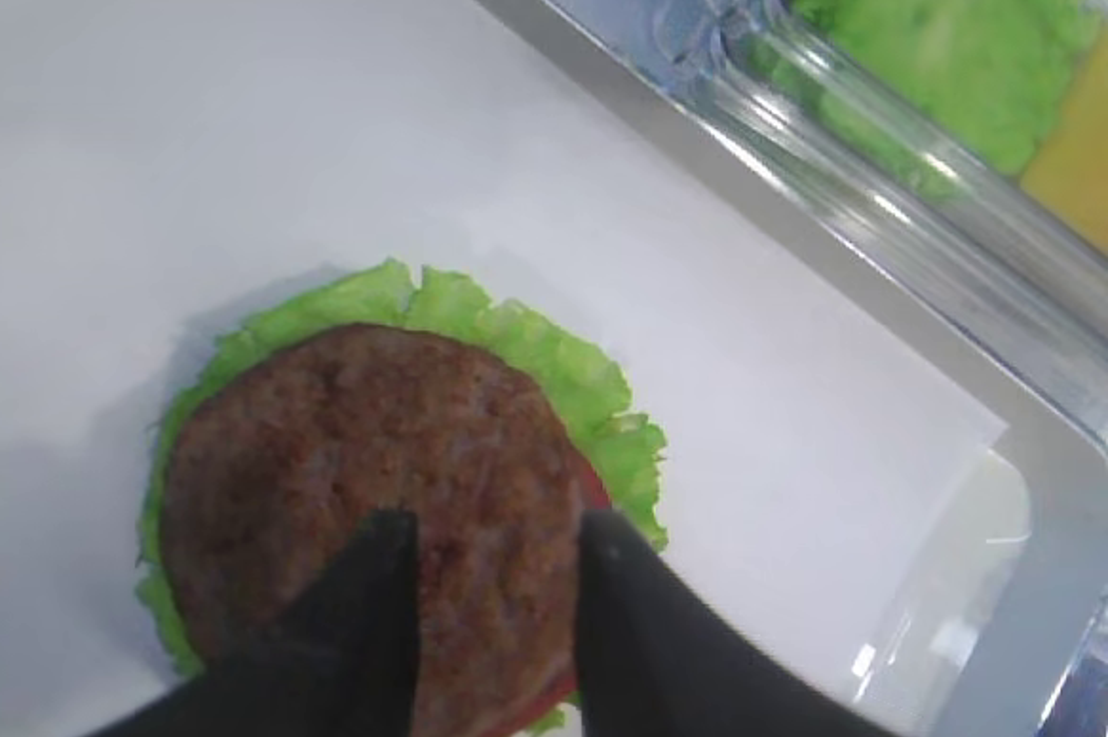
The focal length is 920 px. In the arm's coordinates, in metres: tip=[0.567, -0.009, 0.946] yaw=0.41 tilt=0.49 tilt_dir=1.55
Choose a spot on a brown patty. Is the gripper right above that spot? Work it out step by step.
Brown patty: at (358, 420)
Where the gripper would land: (424, 535)
Gap right in the image ≈ -0.014 m
Gap up in the image ≈ 0.023 m
Image right, in the arm's axes = (cos(yaw), sin(yaw)) = (cos(0.41), sin(0.41)) = (0.917, 0.399)
Image up, in the arm's axes = (-sin(yaw), cos(yaw)) = (-0.399, 0.917)
Move = gap right * image right + gap up * image up = -0.014 * (0.917, 0.399) + 0.023 * (-0.399, 0.917) = (-0.022, 0.016) m
New position = tip + move = (0.567, -0.009) + (-0.022, 0.016) = (0.545, 0.007) m
Length of the move = sqrt((-0.022)^2 + 0.016^2) = 0.027 m
Lined up (within 0.02 m)? 0.027 >= 0.02, so no
